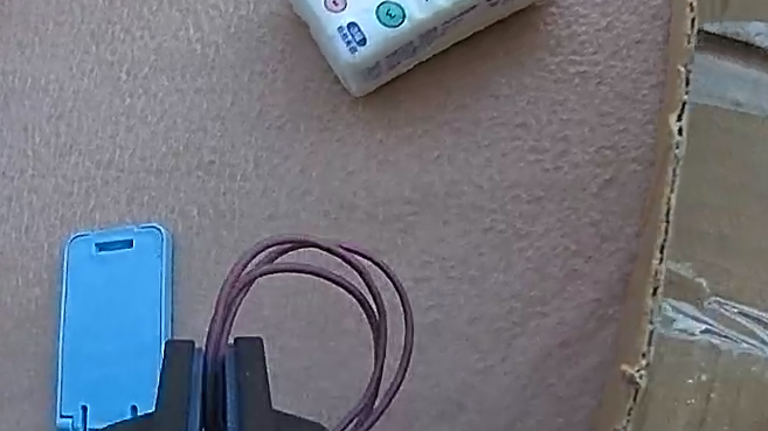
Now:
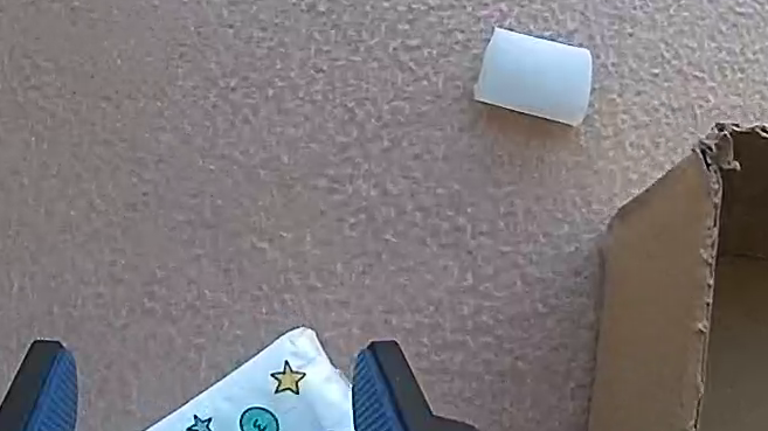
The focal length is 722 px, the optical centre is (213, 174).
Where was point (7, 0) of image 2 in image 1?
out of view
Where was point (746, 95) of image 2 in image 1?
out of view
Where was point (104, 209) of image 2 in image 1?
out of view
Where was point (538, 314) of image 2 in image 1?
out of view
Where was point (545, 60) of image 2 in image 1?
out of view
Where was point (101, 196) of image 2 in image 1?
out of view
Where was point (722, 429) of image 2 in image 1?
out of view
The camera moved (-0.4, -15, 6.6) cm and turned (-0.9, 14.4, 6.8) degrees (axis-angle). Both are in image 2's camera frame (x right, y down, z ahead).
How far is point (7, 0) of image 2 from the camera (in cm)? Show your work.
Same point in image 1: out of view, so can't triangulate
Depth ≈ 22.3 cm
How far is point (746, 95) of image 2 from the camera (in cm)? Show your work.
Same point in image 1: out of view, so can't triangulate
Depth ≈ 16.9 cm
